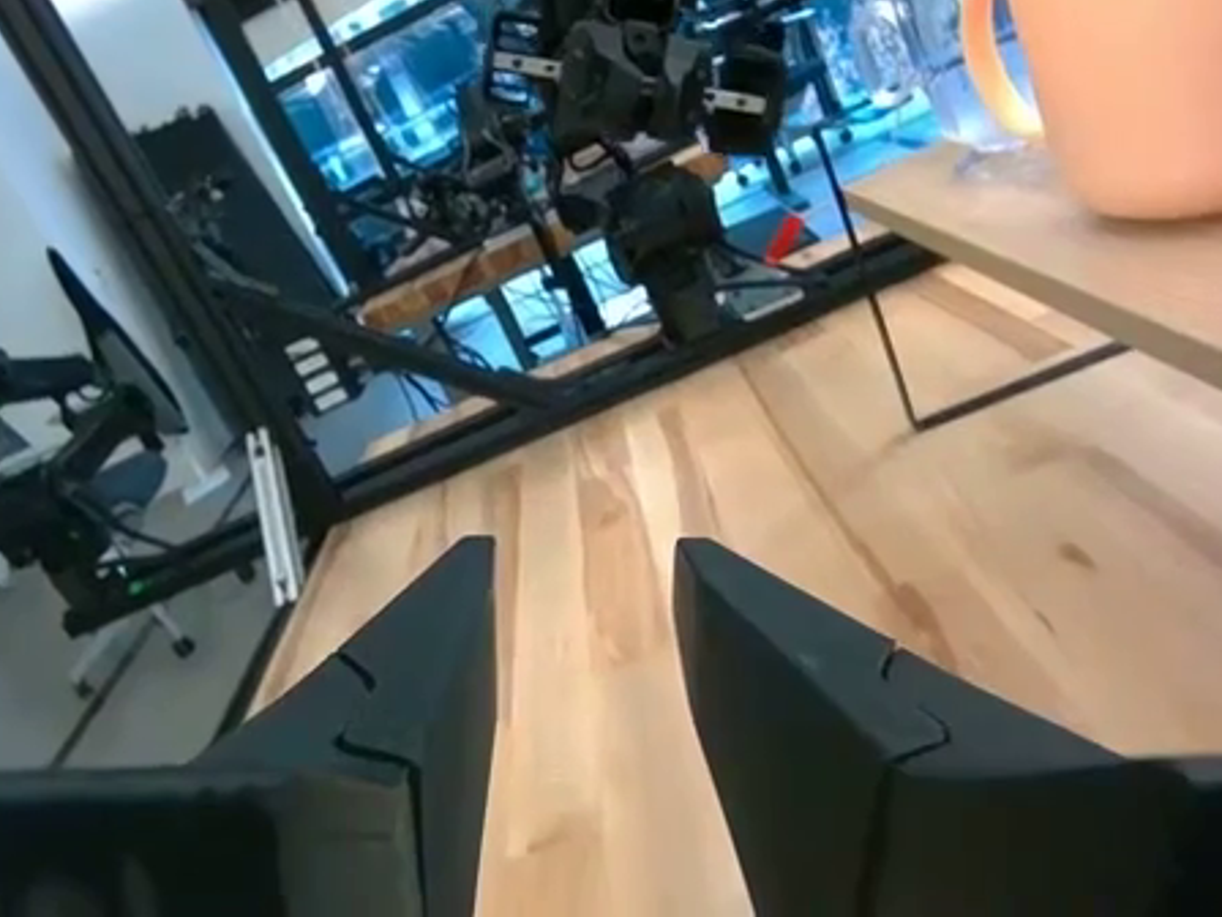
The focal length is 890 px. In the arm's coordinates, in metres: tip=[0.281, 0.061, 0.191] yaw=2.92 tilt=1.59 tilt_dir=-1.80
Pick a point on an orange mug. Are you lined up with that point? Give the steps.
Orange mug: pixel (1209, 53)
Where the gripper would land, going straight down: below the image
Offset right in the image ~ 0.173 m
Offset up in the image ~ 0.141 m
Image right, in the arm's axes = (cos(yaw), sin(yaw)) = (cos(2.92), sin(2.92)) = (-0.976, 0.220)
Image up, in the arm's axes = (-sin(yaw), cos(yaw)) = (-0.220, -0.976)
Move = offset right * image right + offset up * image up = 0.173 * (-0.976, 0.220) + 0.141 * (-0.220, -0.976) = (-0.200, -0.100) m
Target = tip + move = (0.281, 0.061) + (-0.200, -0.100) = (0.081, -0.039) m
Length of the move = sqrt((-0.200)**2 + (-0.100)**2) = 0.224 m
Lined up (within 0.02 m)? 0.224 >= 0.02, so no
